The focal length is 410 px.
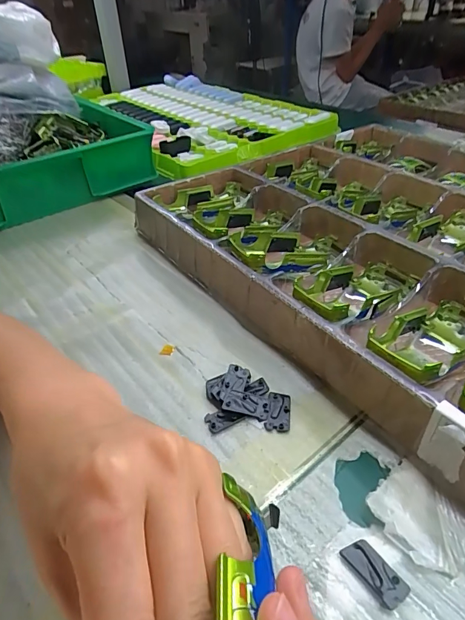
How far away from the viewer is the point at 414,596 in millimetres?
208

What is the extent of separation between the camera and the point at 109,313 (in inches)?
15.83

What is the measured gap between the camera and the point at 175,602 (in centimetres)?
10.4

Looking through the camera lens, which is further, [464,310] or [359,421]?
[464,310]

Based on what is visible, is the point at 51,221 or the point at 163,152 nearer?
the point at 51,221

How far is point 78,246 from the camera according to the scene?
50.6 cm

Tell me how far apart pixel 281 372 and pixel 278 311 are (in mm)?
50

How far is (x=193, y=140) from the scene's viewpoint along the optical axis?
2.487 feet

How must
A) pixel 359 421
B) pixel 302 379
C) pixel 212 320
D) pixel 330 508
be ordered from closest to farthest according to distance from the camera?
1. pixel 330 508
2. pixel 359 421
3. pixel 302 379
4. pixel 212 320

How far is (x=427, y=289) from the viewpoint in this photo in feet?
1.177

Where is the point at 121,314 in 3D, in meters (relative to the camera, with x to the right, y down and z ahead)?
(-0.109, 0.004, 0.398)

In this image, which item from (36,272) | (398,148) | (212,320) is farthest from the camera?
(398,148)

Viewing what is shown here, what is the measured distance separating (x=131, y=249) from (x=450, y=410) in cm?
38.9

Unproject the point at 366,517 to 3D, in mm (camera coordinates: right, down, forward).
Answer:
(79, 123, 240)

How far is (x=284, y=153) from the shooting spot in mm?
602

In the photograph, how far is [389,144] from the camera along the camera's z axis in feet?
2.126

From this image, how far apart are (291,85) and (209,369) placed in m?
2.659

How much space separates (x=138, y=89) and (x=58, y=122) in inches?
18.71

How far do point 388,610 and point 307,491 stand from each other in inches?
2.81

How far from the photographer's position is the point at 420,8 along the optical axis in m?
1.899

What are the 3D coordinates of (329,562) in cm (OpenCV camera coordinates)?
(5.3, 13.8, 22.2)

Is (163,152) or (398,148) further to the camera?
(163,152)

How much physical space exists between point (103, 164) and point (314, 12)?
133.5cm
